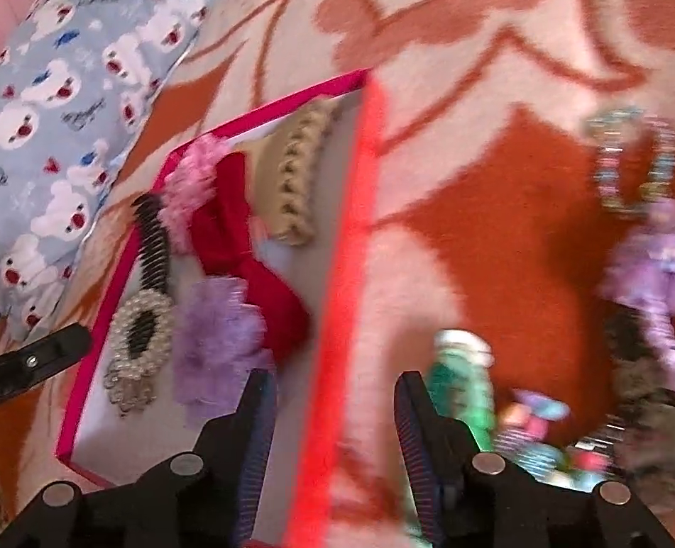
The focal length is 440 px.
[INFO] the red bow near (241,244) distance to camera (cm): 24.1
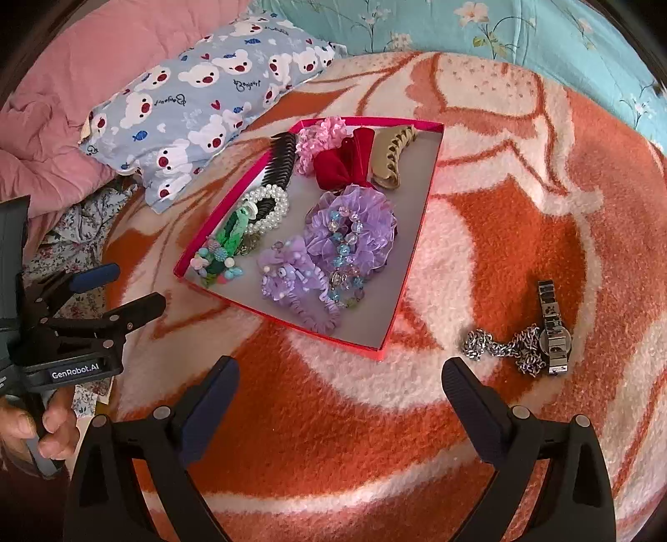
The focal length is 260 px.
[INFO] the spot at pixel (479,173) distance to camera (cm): 23.8
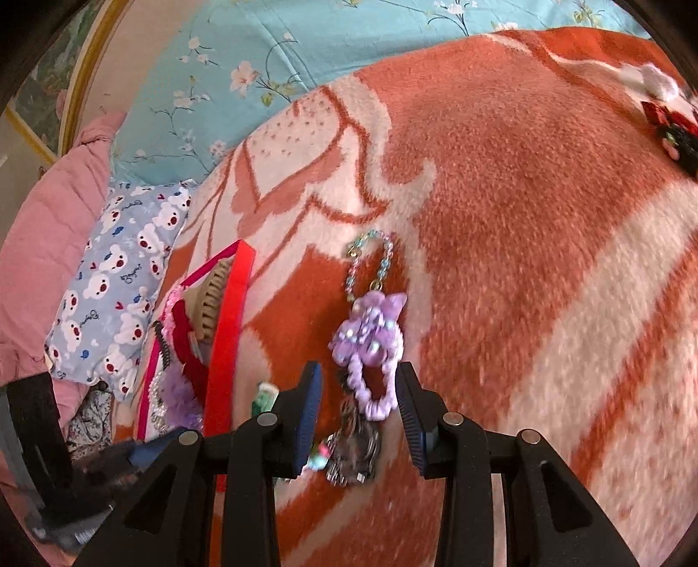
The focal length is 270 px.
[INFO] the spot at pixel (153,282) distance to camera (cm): 48.9
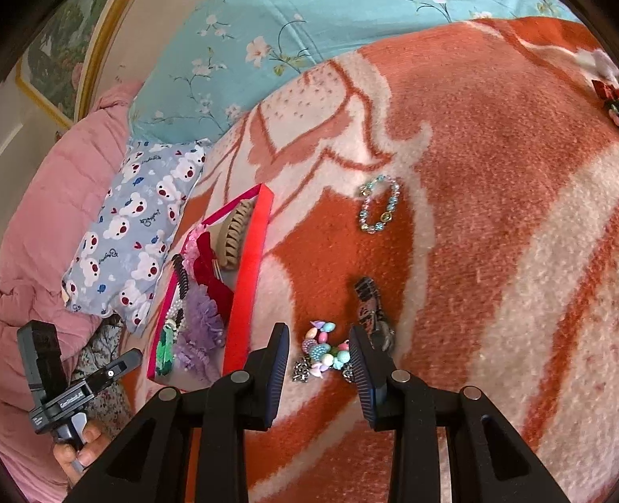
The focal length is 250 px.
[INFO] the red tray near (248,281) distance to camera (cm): 26.4
